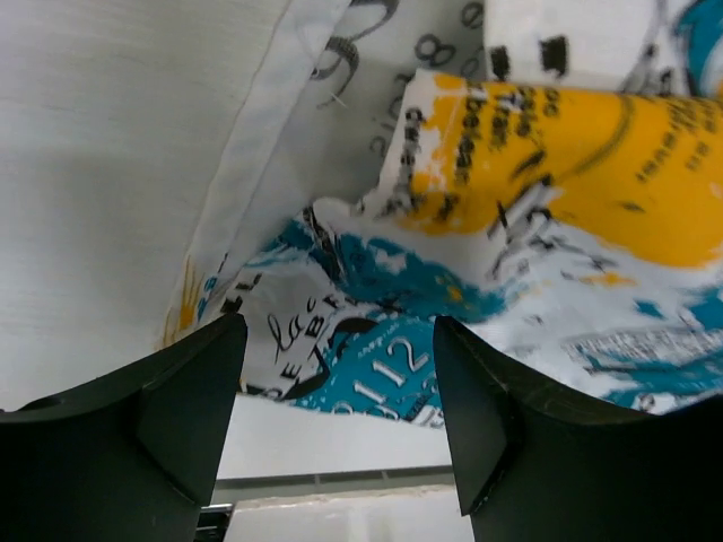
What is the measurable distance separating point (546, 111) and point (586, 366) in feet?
0.381

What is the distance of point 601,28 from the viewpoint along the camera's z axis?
0.356 feet

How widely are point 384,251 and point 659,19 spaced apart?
91 mm

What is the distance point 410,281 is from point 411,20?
0.077 meters

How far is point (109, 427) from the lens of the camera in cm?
7.0

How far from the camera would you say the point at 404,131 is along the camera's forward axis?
0.367 feet

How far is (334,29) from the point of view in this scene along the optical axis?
105 mm

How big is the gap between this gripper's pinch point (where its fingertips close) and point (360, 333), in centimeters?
3.7

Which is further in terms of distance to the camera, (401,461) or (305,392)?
(401,461)

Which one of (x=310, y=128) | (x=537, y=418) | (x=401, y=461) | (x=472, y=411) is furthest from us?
(x=401, y=461)

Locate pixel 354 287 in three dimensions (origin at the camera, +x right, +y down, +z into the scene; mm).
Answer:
(0, 5, 159)

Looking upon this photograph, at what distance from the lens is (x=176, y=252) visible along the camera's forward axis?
141mm

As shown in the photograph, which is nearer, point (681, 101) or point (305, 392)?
point (681, 101)

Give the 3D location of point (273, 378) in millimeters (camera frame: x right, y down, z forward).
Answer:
(-34, 44, 186)

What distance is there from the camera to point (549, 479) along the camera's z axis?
0.200 feet

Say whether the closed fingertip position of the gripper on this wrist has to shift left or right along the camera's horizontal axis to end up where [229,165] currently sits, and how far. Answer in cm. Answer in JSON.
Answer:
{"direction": "left", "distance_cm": 3.0}

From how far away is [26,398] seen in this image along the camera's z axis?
0.177 meters

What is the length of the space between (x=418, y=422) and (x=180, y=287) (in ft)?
0.470

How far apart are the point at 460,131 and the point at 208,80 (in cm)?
6.3

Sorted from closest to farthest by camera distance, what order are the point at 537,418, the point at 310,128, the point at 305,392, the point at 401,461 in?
the point at 537,418
the point at 310,128
the point at 305,392
the point at 401,461

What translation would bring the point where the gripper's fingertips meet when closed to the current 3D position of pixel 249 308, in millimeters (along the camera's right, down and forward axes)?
(-34, -3, 15)

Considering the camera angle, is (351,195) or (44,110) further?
(351,195)

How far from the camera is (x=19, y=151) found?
0.110m

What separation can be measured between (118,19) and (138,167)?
0.036 m

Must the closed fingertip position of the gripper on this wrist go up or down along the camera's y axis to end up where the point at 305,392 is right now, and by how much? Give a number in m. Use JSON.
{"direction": "down", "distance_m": 0.036}

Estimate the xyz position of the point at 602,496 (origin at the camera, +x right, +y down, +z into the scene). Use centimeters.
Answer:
(3.0, 2.7, 5.3)

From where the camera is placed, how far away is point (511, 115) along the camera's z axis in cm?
10.7
